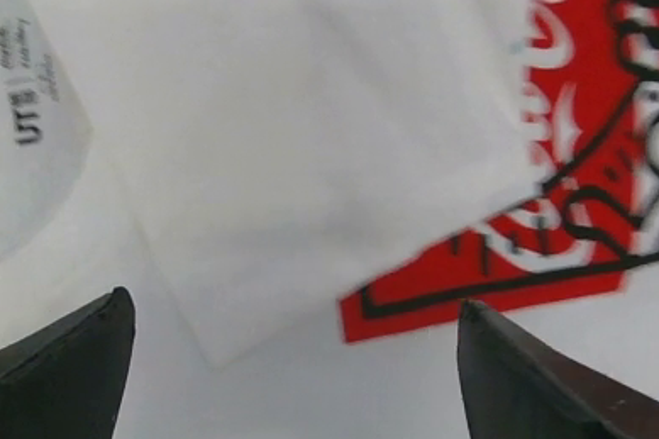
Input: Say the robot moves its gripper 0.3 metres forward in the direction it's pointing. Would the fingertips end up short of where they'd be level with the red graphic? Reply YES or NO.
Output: NO.
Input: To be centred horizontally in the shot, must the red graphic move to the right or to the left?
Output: Left.
